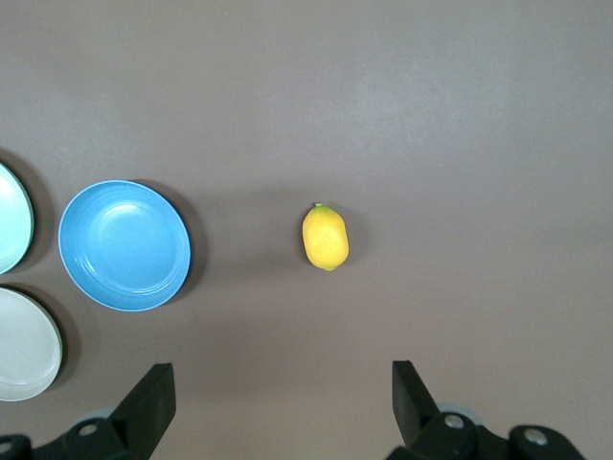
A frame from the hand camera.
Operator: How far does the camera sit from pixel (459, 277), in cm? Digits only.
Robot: 53.5
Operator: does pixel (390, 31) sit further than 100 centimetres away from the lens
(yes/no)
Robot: no
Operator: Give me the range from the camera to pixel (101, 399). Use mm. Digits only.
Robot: 619
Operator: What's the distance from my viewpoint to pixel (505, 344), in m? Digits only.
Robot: 0.552
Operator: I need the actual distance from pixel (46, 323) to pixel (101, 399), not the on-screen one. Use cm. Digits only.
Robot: 15.7
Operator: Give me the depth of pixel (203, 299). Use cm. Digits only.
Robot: 56.9
